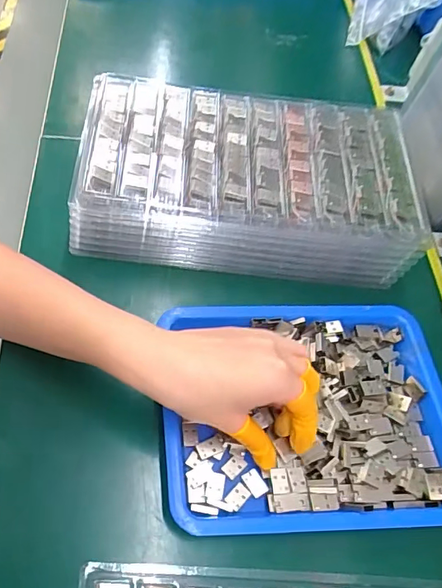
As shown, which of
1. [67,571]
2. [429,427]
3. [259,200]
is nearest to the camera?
[67,571]

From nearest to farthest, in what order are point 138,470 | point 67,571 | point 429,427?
point 67,571, point 138,470, point 429,427

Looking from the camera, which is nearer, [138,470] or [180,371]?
[180,371]

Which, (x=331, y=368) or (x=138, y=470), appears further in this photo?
(x=331, y=368)

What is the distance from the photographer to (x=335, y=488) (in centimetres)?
31.7

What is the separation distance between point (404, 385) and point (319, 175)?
0.189 m

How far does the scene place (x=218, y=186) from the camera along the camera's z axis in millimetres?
401

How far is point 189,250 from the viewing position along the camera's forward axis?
15.96 inches

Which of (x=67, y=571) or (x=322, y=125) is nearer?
(x=67, y=571)

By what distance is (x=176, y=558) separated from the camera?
0.927ft

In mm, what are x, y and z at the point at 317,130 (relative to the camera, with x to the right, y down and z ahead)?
(81, -143, 461)

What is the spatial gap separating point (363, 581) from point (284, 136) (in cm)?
36.7

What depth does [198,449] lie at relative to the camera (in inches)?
12.59

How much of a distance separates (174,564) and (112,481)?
7.0 cm

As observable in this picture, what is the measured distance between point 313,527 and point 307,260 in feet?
0.726

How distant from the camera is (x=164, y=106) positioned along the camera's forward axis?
0.437 m

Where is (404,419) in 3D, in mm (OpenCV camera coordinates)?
(136, 101, 367)

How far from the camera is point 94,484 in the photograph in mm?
298

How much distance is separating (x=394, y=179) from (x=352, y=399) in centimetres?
19.9

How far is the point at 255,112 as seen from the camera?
1.506ft

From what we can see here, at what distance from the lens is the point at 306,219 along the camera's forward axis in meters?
0.406

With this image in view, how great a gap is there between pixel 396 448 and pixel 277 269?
0.577ft

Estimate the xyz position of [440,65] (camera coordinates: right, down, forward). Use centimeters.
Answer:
(21.4, -22.6, 55.3)
